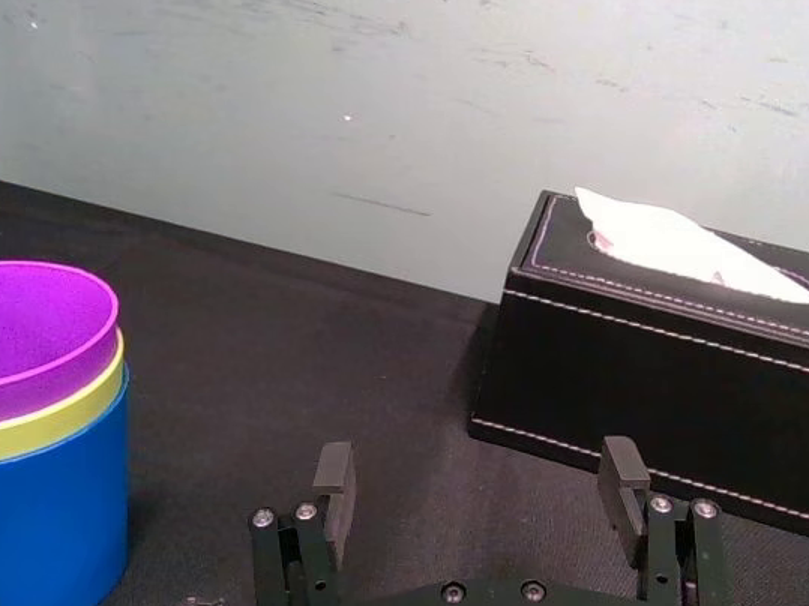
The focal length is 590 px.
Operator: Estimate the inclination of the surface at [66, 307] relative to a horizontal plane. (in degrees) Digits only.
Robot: 74
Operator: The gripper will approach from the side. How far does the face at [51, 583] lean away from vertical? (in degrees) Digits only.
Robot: 6
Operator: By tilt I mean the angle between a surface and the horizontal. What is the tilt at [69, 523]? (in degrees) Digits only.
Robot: 84
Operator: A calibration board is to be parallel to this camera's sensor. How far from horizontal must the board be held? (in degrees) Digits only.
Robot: 61
